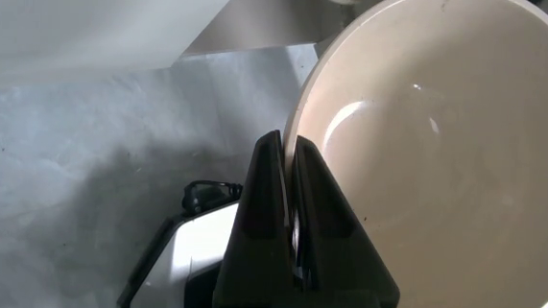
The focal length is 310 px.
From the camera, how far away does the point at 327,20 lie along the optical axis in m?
0.726

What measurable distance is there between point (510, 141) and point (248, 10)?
1.942 ft

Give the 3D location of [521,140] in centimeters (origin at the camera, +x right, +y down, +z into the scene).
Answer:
(12.3, -0.7, 16.0)

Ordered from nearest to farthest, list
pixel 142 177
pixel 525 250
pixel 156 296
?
pixel 525 250, pixel 156 296, pixel 142 177

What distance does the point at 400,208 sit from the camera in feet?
0.602

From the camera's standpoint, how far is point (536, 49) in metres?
0.142

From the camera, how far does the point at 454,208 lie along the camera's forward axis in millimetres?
177

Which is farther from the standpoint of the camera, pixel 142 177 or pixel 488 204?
pixel 142 177

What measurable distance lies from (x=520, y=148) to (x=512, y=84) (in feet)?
0.105

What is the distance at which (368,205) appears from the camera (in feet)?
0.597

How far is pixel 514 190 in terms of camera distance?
0.531 ft

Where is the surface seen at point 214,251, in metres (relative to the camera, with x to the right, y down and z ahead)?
(-0.102, 0.167, 0.529)

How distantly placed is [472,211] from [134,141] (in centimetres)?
65.0

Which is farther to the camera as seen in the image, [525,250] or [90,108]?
[90,108]

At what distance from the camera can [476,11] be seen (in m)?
0.140

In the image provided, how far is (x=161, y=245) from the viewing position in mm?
498

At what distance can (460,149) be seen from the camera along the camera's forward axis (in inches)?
7.04

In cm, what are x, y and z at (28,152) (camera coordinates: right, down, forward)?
(-46.5, -0.4, 57.0)

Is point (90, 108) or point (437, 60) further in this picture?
point (90, 108)

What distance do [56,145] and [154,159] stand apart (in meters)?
0.188

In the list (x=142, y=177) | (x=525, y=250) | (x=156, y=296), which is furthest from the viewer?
(x=142, y=177)

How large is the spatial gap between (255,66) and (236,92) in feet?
0.293

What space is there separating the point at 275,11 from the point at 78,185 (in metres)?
0.553
